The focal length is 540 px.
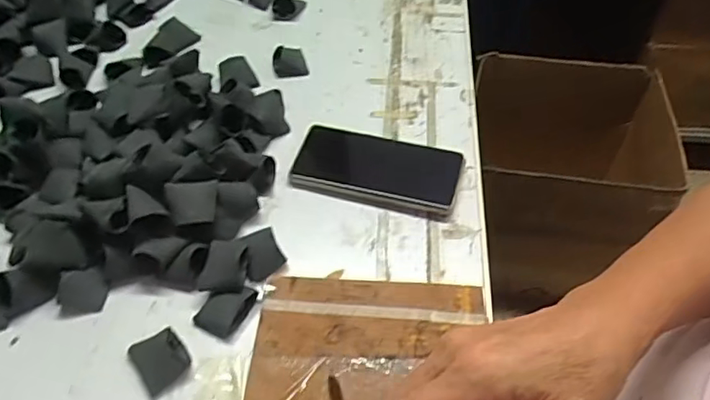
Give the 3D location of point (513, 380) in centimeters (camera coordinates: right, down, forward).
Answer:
(6.6, 7.4, 22.6)

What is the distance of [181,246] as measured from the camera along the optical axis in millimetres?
468

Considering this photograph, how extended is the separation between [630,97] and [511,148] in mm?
279

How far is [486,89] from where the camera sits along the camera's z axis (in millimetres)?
1135

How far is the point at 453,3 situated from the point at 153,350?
557 mm

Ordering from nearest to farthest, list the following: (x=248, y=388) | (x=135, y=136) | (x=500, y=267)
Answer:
(x=248, y=388) → (x=135, y=136) → (x=500, y=267)

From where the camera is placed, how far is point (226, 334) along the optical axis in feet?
1.456

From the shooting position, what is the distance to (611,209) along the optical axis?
3.255ft

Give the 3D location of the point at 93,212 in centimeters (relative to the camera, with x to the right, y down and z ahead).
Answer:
(-21.1, 0.9, 44.9)

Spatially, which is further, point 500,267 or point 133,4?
point 500,267

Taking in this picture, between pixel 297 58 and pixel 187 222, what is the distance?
26.1cm

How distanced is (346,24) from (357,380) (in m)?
0.461

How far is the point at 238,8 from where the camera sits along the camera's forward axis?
0.714m

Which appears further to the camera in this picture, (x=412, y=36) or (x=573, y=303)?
(x=412, y=36)

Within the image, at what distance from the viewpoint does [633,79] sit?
1.132 meters

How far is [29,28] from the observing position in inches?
25.52

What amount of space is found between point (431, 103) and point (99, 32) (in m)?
0.414

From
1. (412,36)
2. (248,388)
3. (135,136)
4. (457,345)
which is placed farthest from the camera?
(412,36)

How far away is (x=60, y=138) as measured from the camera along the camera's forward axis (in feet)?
1.770

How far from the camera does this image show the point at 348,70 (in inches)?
25.00

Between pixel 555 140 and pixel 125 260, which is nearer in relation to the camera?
pixel 125 260

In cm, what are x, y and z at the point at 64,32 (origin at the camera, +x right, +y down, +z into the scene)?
(-34.7, -20.1, 65.6)

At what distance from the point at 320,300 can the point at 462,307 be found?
0.378 feet
